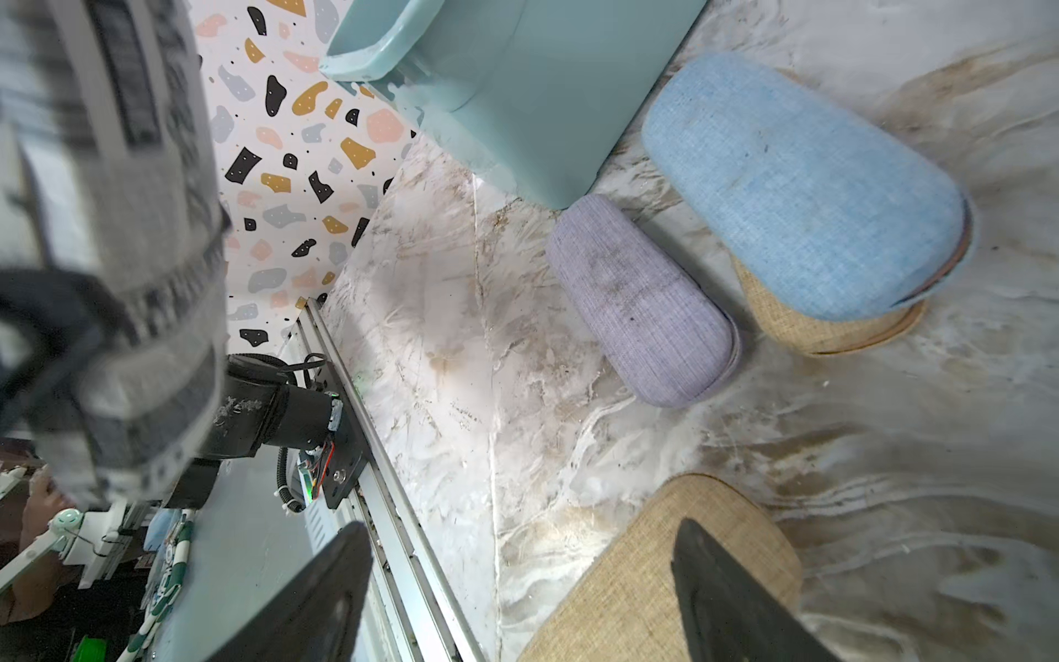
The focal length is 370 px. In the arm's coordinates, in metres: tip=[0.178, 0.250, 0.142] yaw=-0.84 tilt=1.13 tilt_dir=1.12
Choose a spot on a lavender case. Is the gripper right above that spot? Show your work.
Lavender case: at (641, 304)
Going straight down, the gripper lands at: (662, 550)
Offset right in the picture ≈ 0.010 m, ignoring height (the point only appears left of the landing spot because of the viewpoint)
Offset up in the picture ≈ 0.109 m
Picture right, in the arm's axes = (cos(yaw), sin(yaw)) = (cos(-0.84), sin(-0.84)) = (0.667, -0.745)
Picture up, in the arm's axes = (-sin(yaw), cos(yaw)) = (0.745, 0.667)
Move = offset right · picture right + offset up · picture up = 0.010 · (0.667, -0.745) + 0.109 · (0.745, 0.667) = (0.088, 0.065) m
New position = tip + move = (0.178, 0.250) + (0.088, 0.065) = (0.266, 0.315) m
Length of the move = √(0.088² + 0.065²) = 0.109 m
Lined up (within 0.02 m)? 0.109 ≥ 0.02, so no
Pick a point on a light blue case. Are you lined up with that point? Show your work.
Light blue case: at (803, 183)
Going straight down, the gripper lands at: (662, 550)
Offset right in the picture ≈ 0.089 m
Offset up in the picture ≈ 0.113 m
Picture right, in the arm's axes = (cos(yaw), sin(yaw)) = (cos(-0.84), sin(-0.84)) = (0.667, -0.745)
Picture up, in the arm's axes = (-sin(yaw), cos(yaw)) = (0.745, 0.667)
Move = offset right · picture right + offset up · picture up = 0.089 · (0.667, -0.745) + 0.113 · (0.745, 0.667) = (0.144, 0.009) m
New position = tip + move = (0.178, 0.250) + (0.144, 0.009) = (0.322, 0.259) m
Length of the move = √(0.144² + 0.009²) = 0.144 m
Lined up (within 0.02 m)? 0.144 ≥ 0.02, so no
